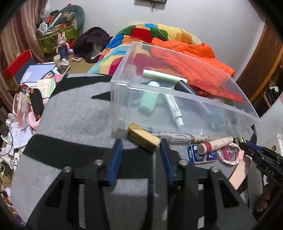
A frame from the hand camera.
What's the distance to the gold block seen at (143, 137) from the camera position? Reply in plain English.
I'd estimate 120 millimetres.
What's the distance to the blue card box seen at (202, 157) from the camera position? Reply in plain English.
I'd estimate 124 millimetres.
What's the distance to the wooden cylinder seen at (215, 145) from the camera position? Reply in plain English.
I'd estimate 123 millimetres.
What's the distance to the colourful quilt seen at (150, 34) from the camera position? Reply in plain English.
I'd estimate 605 millimetres.
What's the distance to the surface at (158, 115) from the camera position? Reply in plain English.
I'd estimate 118 millimetres.
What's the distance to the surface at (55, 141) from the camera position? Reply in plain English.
I'd estimate 104 millimetres.
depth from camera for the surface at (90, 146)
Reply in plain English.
Around 117 millimetres.
